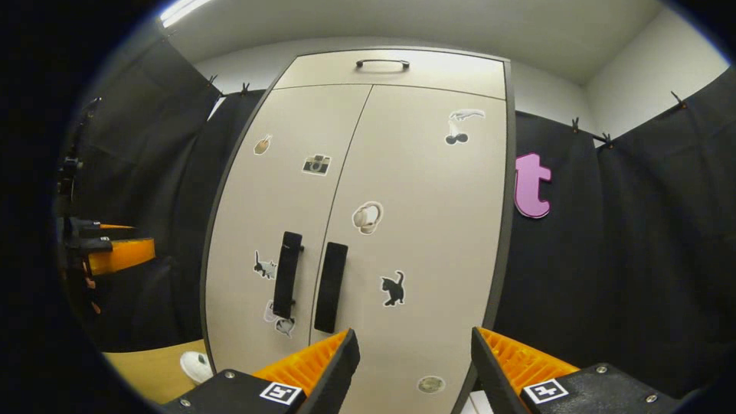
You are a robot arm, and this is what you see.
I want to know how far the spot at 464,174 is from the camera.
Estimated at 13.7 in.
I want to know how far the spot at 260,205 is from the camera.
Estimated at 16.0 in.
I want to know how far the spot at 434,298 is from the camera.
Estimated at 12.3 in.
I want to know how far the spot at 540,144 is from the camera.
Estimated at 35.6 in.
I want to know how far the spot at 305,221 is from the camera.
Estimated at 14.9 in.
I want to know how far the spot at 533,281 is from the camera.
Estimated at 29.2 in.
